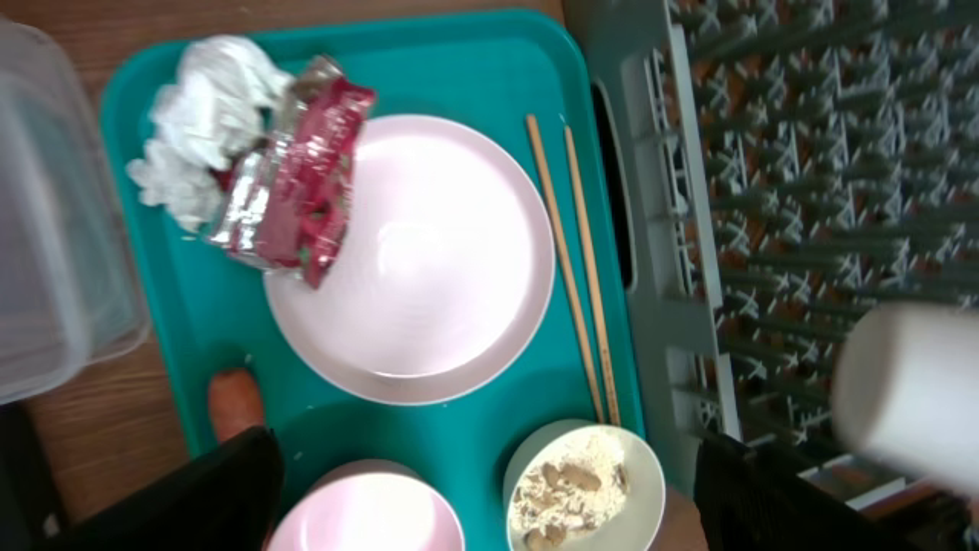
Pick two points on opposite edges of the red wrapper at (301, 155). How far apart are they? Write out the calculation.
Physical size ~ 12.5 cm
Edge pixels: (260, 269), (335, 65)
Size in pixels = sqrt((335 - 260)**2 + (269 - 65)**2) = 217 px
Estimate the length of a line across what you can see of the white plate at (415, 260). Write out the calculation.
Physical size ~ 18.7 cm
Edge pixels: (343, 387), (503, 150)
Size in pixels = sqrt((503 - 343)**2 + (387 - 150)**2) = 286 px
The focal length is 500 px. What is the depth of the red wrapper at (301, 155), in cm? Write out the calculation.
Distance from the camera = focal length * physical size / size in pixels = 500 * 12.5 / 217 = 28.8 cm
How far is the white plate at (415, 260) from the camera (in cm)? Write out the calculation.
Distance from the camera = focal length * physical size / size in pixels = 500 * 18.7 / 286 = 32.7 cm
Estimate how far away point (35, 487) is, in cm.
27.7
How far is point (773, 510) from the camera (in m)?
0.071
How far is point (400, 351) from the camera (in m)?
0.336
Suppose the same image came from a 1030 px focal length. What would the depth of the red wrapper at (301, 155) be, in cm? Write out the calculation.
Distance from the camera = focal length * physical size / size in pixels = 1030 * 12.5 / 217 = 59.3 cm
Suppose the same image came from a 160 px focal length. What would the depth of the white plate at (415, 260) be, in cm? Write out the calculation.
Distance from the camera = focal length * physical size / size in pixels = 160 * 18.7 / 286 = 10.5 cm
